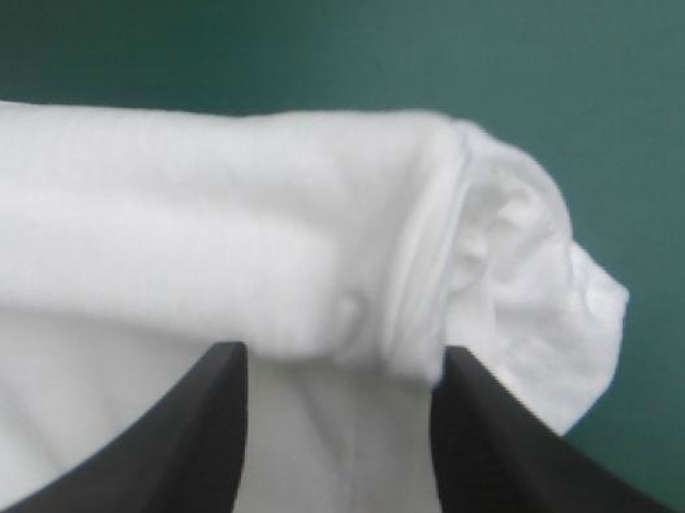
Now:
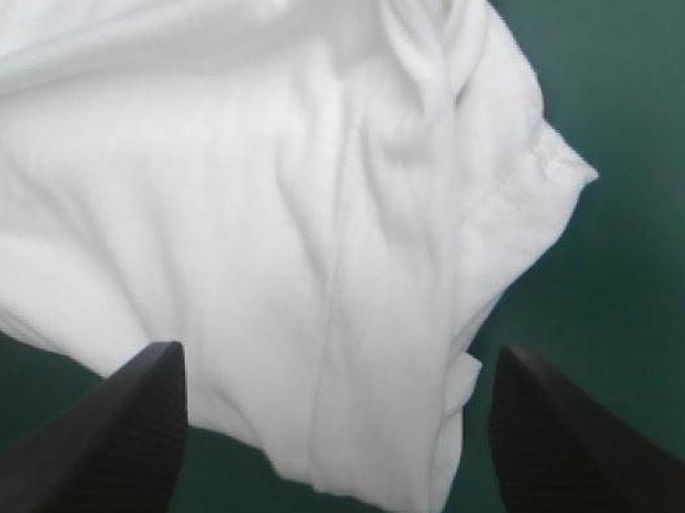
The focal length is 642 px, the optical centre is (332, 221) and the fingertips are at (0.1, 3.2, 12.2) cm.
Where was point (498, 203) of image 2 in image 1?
[541, 346]
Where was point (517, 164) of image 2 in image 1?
[563, 307]
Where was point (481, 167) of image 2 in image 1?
[521, 301]
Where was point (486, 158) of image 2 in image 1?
[528, 296]
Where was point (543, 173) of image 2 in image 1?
[588, 311]
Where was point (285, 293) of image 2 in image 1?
[289, 469]
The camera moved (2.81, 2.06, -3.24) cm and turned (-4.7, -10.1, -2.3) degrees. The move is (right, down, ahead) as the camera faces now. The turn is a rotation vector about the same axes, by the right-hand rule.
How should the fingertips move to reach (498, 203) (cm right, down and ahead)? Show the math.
Match in image 1: (541, 346)
Lens distortion: small
With the camera's turn undone = (541, 346) rotated by (4.7, 10.1, 2.3) degrees = (667, 311)
Shift in x = 667 - 498 = 169 px
Pixels from centre = 667 - 332 = 335 px
Depth = (focal length · move right - pixels from centre · move ahead) / shift = (642 · 2.81 - 335 · (-3.24)) / 169 = (1804.02 - (-1085.4)) / 169 = 2889.42 / 169 = 17.1 cm
Right of the camera = (x - centre x) · depth / focal length = (498 - 332) · 17.1 / 642 = 4.4 cm
Down from the camera = (y - centre y) · depth / focal length = (203 - 221) · 17.1 / 642 = -0.5 cm
Offset = (right, down, depth) - fingertips = (4.4, -0.5, 17.1) - (0.1, 3.2, 12.2) = (4.3, -3.7, 4.9) cm
Would the fingertips close on that exact spot? no
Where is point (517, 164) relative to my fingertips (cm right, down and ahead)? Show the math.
Match in image 1: (563, 307)
Lens distortion: small
With the camera's turn undone = (563, 307) rotated by (4.7, 10.1, 2.3) degrees = (695, 271)
Shift in x = 695 - 517 = 178 px
Pixels from centre = 695 - 332 = 363 px
Depth = (focal length · move right - pixels from centre · move ahead) / shift = (642 · 2.81 - 363 · (-3.24)) / 178 = (1804.02 - (-1176.12)) / 178 = 2980.14 / 178 = 16.7 cm
Right of the camera = (x - centre x) · depth / focal length = (517 - 332) · 16.7 / 642 = 4.8 cm
Down from the camera = (y - centre y) · depth / focal length = (164 - 221) · 16.7 / 642 = -1.5 cm
Offset = (right, down, depth) - fingertips = (4.8, -1.5, 16.7) - (0.1, 3.2, 12.2) = (4.7, -4.7, 4.5) cm
Would the fingertips close on that exact spot? no
